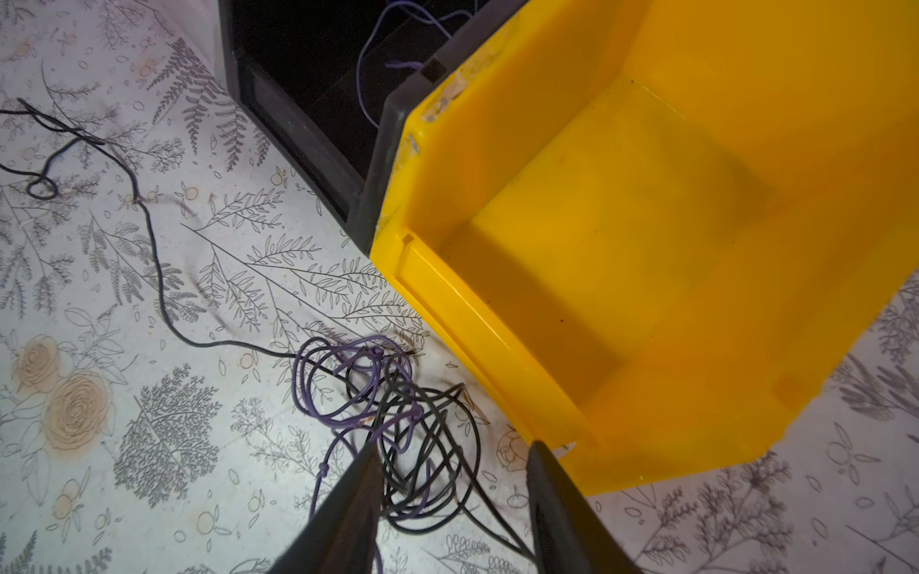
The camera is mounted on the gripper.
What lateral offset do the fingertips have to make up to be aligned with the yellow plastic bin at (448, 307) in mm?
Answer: Left by 3 millimeters.
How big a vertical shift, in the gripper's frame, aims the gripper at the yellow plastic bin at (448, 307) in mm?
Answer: Up by 23 millimeters.
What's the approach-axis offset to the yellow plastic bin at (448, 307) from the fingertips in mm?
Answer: Approx. 47 millimeters.
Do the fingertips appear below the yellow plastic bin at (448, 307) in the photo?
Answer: Yes.
